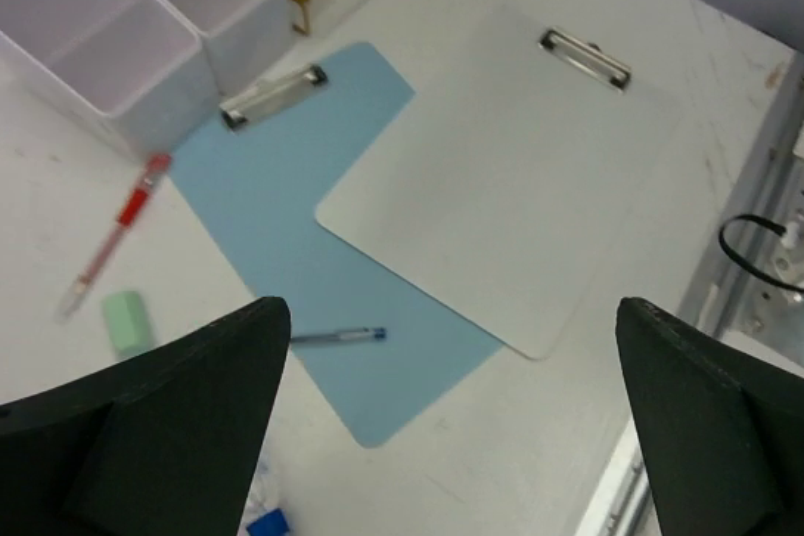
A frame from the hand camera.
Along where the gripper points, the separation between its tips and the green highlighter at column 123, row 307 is 13.8 cm.
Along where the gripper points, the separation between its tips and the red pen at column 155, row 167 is 25.9 cm.
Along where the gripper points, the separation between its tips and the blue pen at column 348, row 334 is 13.6 cm.
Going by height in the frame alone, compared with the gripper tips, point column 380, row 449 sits lower.
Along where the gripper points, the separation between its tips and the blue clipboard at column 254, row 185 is 25.3 cm.
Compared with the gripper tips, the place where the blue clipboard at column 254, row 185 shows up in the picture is higher.
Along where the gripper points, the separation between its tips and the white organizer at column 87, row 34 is 28.7 cm.
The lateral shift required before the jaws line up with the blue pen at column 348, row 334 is 8.6 cm left.
